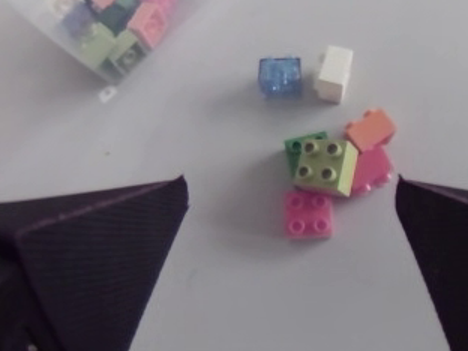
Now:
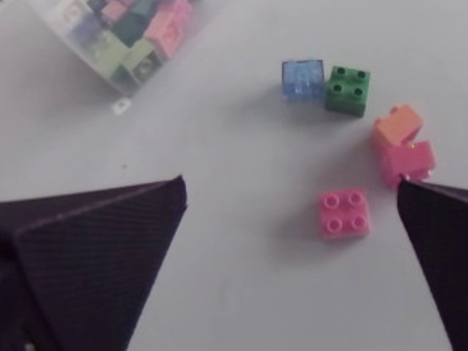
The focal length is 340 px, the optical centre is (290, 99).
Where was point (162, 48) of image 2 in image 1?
[145, 39]
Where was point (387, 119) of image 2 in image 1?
[359, 123]
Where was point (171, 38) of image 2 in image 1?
[155, 28]
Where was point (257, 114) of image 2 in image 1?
[235, 109]
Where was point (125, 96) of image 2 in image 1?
[111, 85]
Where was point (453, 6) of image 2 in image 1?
[448, 5]
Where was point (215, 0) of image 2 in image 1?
out of view
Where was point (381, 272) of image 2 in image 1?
[344, 275]
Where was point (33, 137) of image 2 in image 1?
[26, 120]
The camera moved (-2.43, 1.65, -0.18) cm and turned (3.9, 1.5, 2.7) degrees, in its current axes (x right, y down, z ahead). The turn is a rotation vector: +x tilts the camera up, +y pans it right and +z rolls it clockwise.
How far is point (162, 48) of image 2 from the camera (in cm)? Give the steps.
In image 1: (145, 39)
Lens distortion: too large to triangulate
Depth by eye ≈ 29.4 cm
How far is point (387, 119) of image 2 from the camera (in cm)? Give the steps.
In image 1: (359, 123)
Lens distortion: small
With the camera's turn undone = (359, 123) rotated by (-3.9, -1.5, -2.7) degrees = (352, 143)
Parallax in x = 352 - 387 = -35 px
Pixels from centre = 352 - 290 = 62 px
Depth = (focal length * move right - pixels from centre * move ahead) / parallax = (340 * (-2.43) - 62 * (-0.18)) / (-35) = (-826.2 - (-11.16)) / (-35) = -815.04 / (-35) = 23.3 cm
